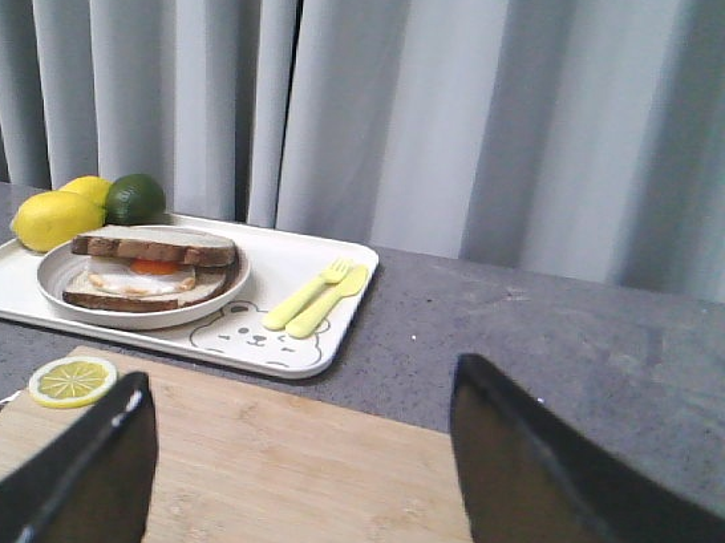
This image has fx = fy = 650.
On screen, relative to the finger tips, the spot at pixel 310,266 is higher.
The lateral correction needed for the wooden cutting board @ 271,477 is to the left.
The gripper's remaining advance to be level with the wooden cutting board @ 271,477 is 21.7 cm.
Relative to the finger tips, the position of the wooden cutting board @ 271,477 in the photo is lower.
